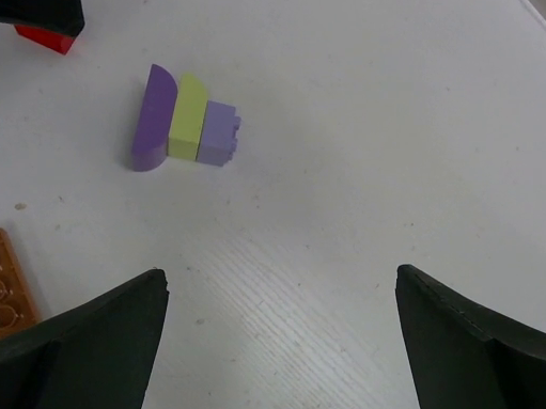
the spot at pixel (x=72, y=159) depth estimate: 11 inches
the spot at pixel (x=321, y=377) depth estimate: 11 inches
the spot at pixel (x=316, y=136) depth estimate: 13 inches
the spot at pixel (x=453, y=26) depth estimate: 16 inches
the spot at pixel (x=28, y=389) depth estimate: 3 inches
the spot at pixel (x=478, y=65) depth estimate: 16 inches
